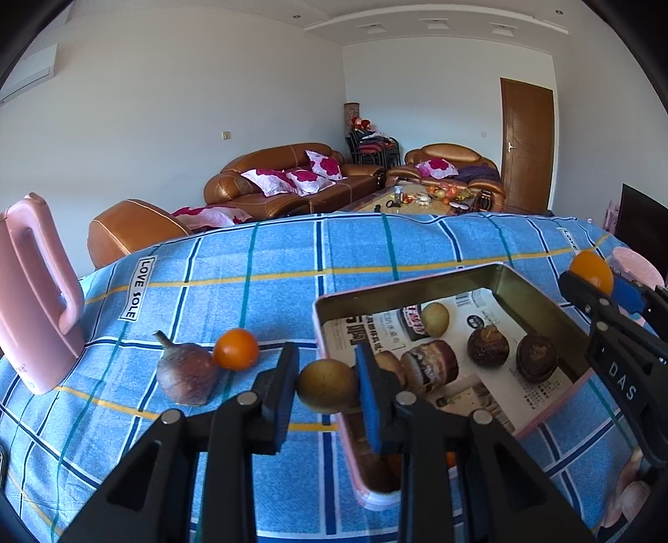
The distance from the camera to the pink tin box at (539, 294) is 16.9 cm.
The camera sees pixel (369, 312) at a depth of 21.5 cm.
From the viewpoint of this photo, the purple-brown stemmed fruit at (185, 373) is 14.9 cm away.
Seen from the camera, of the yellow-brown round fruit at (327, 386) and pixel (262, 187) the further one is pixel (262, 187).
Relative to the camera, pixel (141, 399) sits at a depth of 16.1 cm.
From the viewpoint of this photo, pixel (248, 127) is 228.7 cm away.
